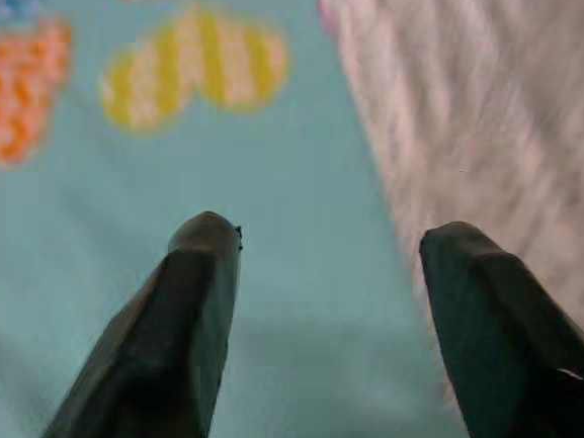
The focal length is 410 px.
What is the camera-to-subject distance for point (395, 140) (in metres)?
0.248

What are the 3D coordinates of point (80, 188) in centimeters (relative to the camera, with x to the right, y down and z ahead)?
(-12.7, -1.8, 25.0)

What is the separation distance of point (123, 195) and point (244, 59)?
13.2cm

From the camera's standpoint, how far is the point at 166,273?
0.071 m

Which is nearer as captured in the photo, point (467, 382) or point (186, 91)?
point (467, 382)

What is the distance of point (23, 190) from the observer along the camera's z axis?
0.256 m

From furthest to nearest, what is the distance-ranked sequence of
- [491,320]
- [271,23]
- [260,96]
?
1. [271,23]
2. [260,96]
3. [491,320]

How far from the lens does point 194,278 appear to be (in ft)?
0.230

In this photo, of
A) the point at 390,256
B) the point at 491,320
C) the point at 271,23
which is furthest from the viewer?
the point at 271,23

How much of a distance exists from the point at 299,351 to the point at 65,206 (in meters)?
0.164

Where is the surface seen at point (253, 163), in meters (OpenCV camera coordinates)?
(-0.022, -0.033, 0.244)

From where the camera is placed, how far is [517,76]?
263 millimetres

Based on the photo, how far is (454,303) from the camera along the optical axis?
0.083m

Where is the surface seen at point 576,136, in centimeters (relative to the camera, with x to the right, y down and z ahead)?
(16.2, -4.7, 23.3)

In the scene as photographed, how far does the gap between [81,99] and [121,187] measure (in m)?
0.097

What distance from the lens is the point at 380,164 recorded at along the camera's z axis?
238 mm

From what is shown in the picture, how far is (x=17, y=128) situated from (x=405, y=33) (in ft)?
0.925

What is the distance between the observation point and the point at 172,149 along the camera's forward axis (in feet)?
0.850

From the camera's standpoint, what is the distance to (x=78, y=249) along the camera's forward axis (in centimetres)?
22.4

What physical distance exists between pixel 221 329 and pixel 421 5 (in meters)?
0.321

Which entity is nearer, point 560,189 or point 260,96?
point 560,189

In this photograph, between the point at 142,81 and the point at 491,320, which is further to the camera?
the point at 142,81

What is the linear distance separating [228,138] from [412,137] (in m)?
0.113
